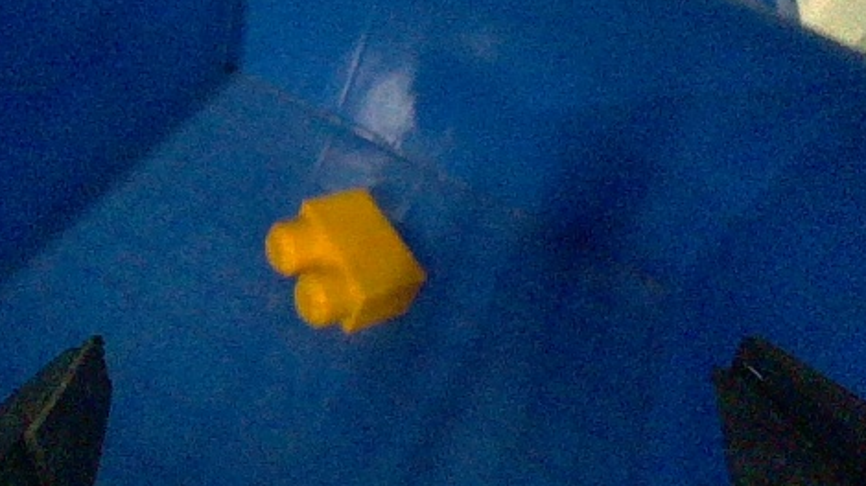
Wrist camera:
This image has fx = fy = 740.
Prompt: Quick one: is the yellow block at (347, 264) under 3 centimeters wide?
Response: no

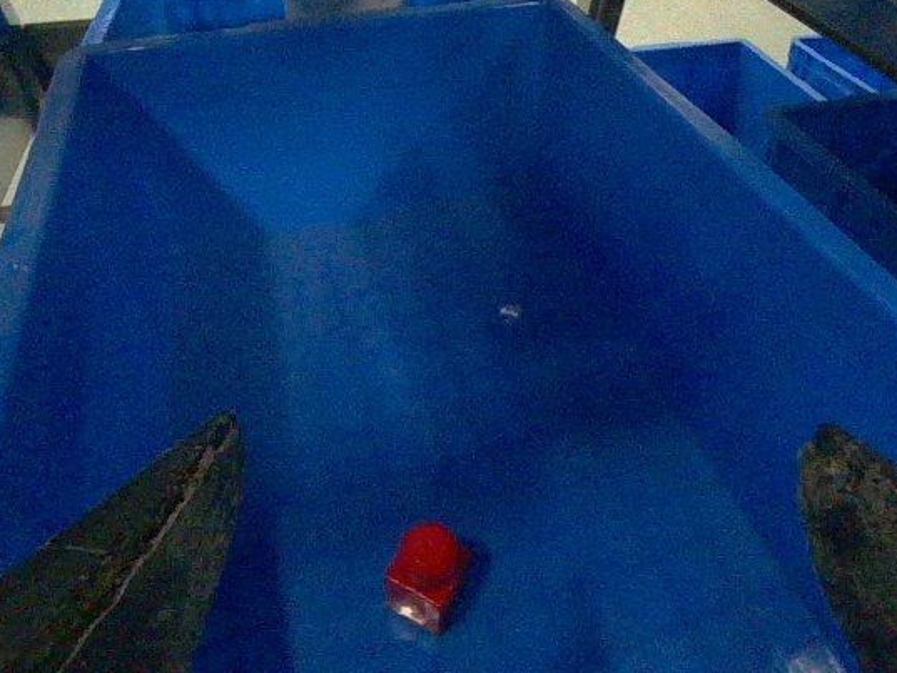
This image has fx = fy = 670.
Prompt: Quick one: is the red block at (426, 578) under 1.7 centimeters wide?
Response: no

